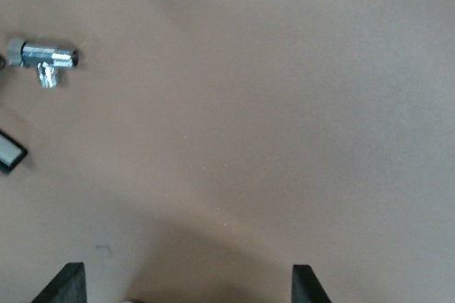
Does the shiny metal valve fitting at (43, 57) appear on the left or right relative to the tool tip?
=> left
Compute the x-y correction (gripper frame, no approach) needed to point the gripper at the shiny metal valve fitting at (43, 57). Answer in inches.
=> left by 5.4 inches, up by 5.2 inches
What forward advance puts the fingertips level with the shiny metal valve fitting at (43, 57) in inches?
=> 6.1 inches
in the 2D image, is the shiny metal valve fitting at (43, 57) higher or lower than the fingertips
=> higher
